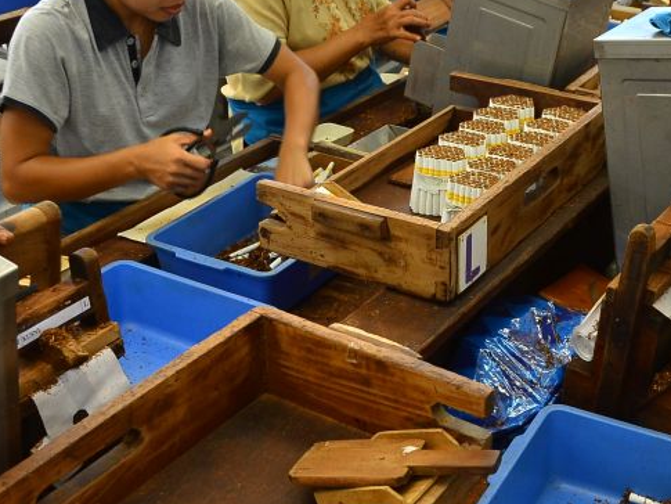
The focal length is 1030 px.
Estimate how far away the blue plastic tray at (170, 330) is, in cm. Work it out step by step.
Opposite edges: (130, 382), (256, 301)
True size: about 32.1 cm
Size in pixels = sqrt((256 - 130)^2 + (382 - 301)^2) = 150 px
Depth = focal length * true size / size in pixels = 1030 * 32.1 / 150 = 220.4 cm
